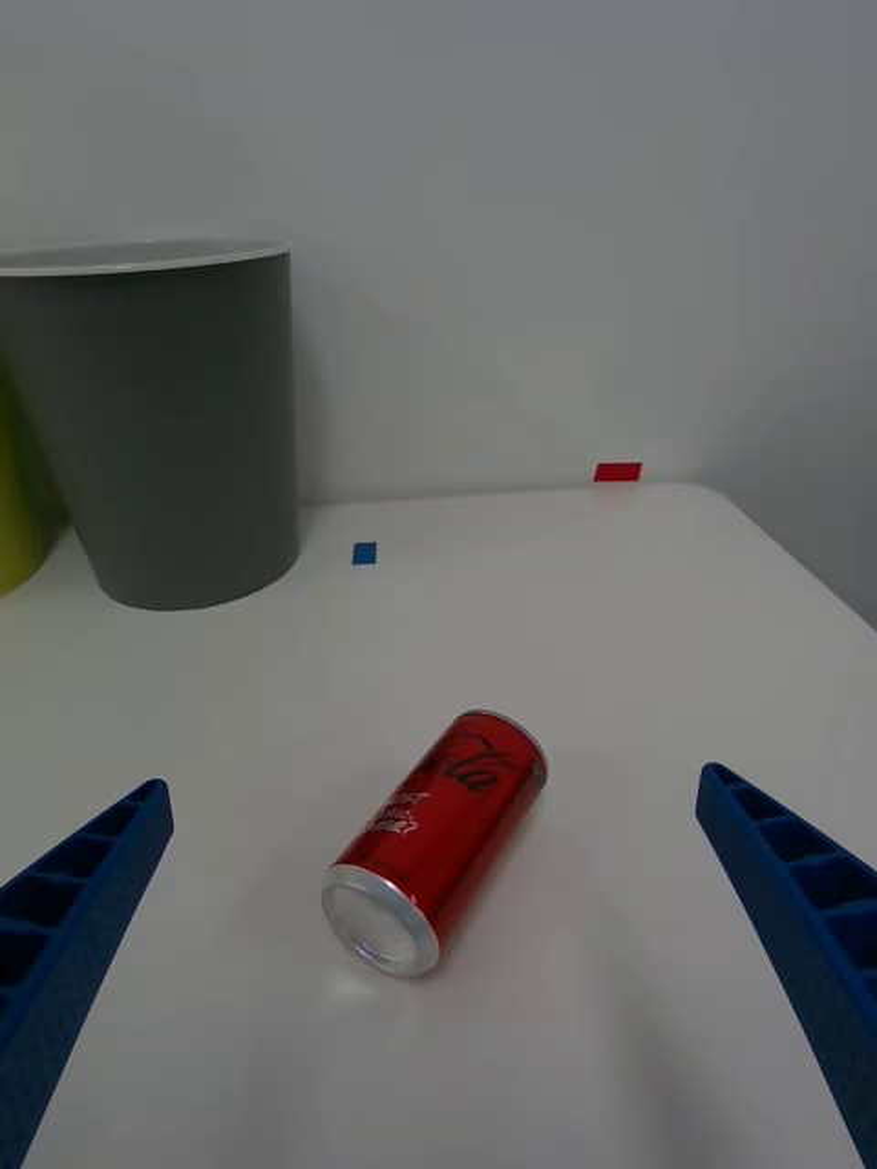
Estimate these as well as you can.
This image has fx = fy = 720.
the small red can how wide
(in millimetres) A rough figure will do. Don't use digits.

Forty-eight millimetres

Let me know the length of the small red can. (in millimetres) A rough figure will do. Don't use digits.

One hundred fifteen millimetres

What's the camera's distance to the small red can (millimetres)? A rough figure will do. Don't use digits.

Two hundred fifty-seven millimetres

